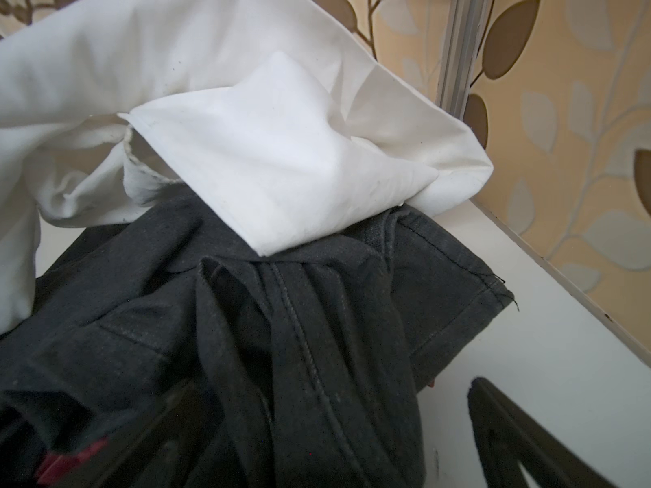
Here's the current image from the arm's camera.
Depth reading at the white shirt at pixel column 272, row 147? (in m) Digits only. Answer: 0.140
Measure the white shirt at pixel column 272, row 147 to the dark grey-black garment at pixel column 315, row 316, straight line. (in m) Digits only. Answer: 0.082
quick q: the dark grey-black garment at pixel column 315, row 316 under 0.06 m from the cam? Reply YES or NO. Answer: NO
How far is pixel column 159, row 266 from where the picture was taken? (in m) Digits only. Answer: 0.134
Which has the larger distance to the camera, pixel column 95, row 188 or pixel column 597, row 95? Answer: pixel column 597, row 95
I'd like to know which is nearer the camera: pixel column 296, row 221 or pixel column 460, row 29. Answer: pixel column 296, row 221
